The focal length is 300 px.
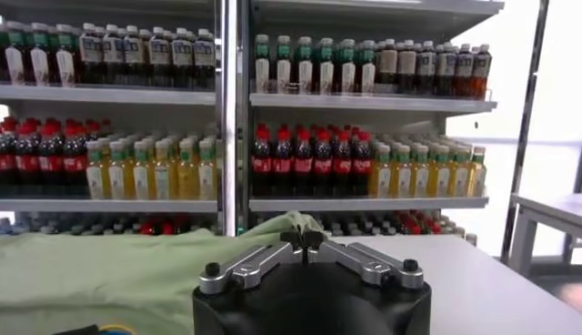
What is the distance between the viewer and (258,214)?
1.239m

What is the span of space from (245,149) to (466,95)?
2.711ft

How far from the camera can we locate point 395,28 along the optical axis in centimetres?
123.5

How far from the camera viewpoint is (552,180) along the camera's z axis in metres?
1.817

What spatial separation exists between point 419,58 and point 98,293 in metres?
1.114

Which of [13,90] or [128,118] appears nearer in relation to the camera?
[13,90]

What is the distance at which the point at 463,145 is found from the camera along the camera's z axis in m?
1.157

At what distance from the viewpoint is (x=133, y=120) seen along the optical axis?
1275 millimetres

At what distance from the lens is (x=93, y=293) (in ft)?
1.213

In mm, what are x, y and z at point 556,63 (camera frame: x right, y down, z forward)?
(1467, -603, 1674)

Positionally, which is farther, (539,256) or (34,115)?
(539,256)

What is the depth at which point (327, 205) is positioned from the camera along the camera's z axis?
1.049 meters

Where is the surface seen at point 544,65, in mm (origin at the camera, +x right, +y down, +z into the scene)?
(1385, -588, 1660)

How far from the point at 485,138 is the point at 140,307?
5.934 ft

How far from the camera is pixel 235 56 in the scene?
2.798 ft

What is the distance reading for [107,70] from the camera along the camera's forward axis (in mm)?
971

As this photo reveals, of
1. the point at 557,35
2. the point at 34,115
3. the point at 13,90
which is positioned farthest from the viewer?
the point at 557,35

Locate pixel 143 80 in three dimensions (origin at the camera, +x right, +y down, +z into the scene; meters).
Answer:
(-0.501, -0.299, 0.990)

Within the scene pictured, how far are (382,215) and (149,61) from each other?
107.2cm

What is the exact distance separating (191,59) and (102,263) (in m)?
0.750

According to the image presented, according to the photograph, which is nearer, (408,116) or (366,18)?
(366,18)

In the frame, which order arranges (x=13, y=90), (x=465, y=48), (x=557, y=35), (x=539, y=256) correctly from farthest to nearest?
(x=539, y=256) → (x=557, y=35) → (x=465, y=48) → (x=13, y=90)

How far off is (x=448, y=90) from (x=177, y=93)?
945mm
